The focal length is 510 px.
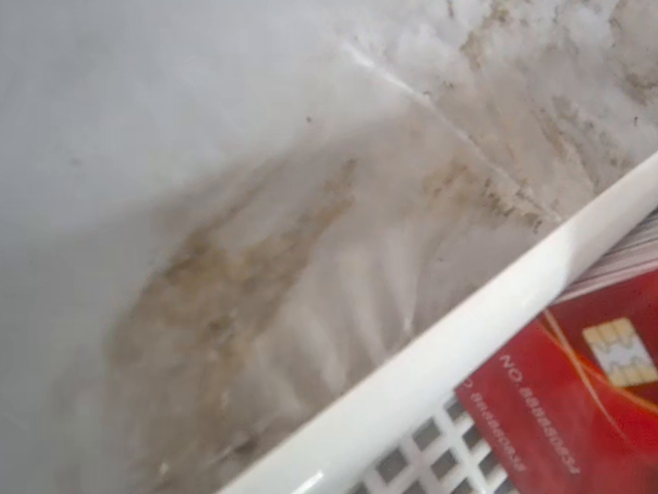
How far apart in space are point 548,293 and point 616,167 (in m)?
0.09

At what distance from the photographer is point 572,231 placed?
0.07 m

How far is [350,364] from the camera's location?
4.09 inches

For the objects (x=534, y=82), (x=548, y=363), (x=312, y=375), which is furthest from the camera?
(x=534, y=82)

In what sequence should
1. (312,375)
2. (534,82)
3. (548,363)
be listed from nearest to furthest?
(548,363)
(312,375)
(534,82)

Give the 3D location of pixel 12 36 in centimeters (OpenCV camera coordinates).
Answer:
(-4.6, -2.9, 9.7)

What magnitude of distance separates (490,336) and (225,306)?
2.02 inches

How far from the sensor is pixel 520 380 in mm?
86

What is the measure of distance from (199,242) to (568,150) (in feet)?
0.32

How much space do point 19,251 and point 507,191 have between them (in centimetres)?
9.7

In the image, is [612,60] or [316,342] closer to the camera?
[316,342]

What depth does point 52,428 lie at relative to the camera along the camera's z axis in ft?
0.29

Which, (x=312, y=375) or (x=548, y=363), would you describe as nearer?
(x=548, y=363)

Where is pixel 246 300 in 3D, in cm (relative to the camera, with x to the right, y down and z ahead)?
(-1.4, 1.0, 10.0)

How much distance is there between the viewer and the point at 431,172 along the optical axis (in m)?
0.12

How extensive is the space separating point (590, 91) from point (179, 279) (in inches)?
4.65

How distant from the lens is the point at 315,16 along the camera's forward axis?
0.11 meters

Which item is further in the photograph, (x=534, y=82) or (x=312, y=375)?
(x=534, y=82)

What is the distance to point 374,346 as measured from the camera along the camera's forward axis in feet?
0.35

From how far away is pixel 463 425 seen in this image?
0.351 ft

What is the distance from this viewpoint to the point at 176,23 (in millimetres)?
105

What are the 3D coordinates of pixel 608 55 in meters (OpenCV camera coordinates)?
(0.084, -0.054, 0.143)

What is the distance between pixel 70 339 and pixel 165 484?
0.03 metres
